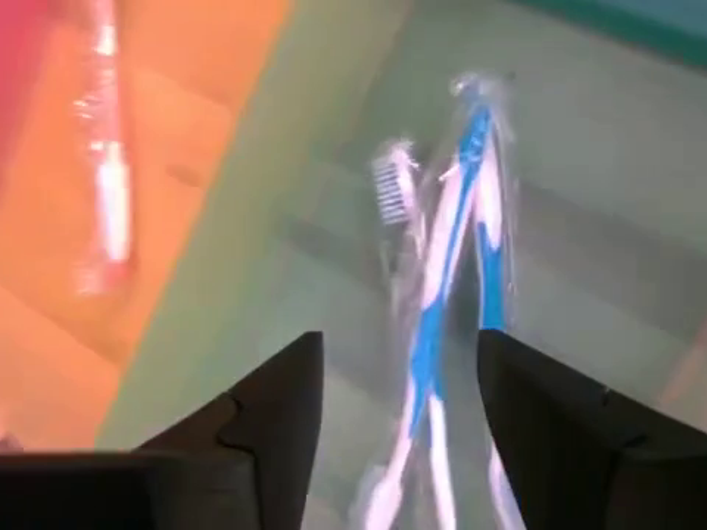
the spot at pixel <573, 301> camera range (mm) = 183
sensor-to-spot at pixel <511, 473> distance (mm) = 88
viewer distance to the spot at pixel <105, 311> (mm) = 256
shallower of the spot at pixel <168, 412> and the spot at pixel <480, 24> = spot at pixel <480, 24>
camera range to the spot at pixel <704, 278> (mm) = 168
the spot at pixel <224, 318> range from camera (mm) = 230
